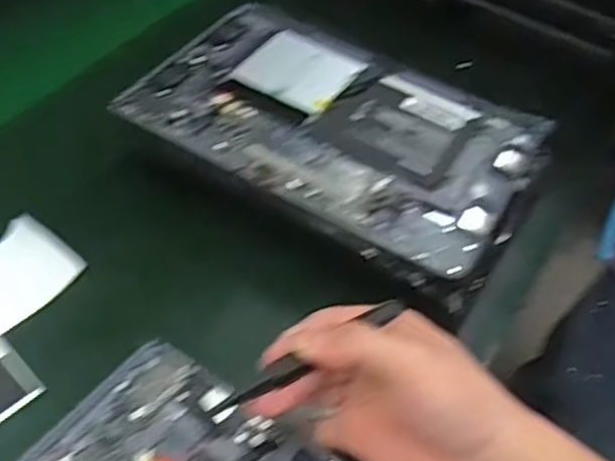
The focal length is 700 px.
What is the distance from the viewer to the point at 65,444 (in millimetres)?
341

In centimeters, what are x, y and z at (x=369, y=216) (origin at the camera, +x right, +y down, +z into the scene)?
(3.8, -0.8, 42.7)

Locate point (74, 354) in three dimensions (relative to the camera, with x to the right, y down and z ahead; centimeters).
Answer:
(-14.0, 7.5, 42.2)

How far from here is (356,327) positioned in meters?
0.330

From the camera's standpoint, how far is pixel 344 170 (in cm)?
44.7

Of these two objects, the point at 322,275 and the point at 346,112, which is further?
the point at 346,112

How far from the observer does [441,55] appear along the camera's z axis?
0.709m

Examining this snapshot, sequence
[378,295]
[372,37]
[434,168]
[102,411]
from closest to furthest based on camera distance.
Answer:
[102,411] < [378,295] < [434,168] < [372,37]

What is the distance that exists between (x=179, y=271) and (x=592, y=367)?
497mm

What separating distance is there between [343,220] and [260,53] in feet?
0.559

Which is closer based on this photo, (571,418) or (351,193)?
(351,193)

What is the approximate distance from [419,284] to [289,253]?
0.092 metres

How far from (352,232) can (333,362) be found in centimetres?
11.2

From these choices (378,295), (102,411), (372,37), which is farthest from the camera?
(372,37)

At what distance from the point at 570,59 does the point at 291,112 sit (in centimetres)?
30.7

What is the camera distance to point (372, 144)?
1.532ft

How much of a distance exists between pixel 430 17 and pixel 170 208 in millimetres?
370

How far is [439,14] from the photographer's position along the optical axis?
0.687 m

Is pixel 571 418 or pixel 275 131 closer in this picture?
pixel 275 131

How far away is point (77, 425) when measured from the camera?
34.9 cm

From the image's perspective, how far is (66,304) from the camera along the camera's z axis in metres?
0.440

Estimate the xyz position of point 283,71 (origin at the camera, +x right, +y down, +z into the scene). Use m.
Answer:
(-0.018, -0.116, 0.508)

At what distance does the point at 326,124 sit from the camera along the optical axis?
478 mm
